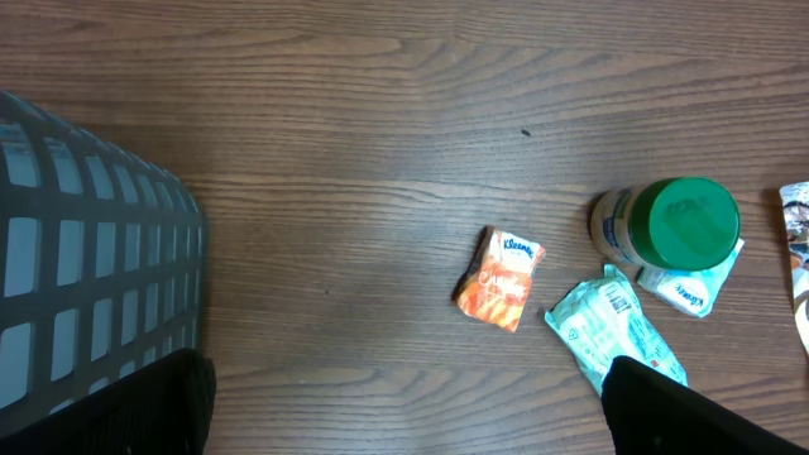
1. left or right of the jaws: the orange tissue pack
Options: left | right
right
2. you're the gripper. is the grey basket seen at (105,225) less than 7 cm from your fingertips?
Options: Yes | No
No
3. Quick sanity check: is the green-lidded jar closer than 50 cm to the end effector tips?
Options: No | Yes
Yes
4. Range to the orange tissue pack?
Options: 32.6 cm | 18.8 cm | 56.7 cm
32.6 cm
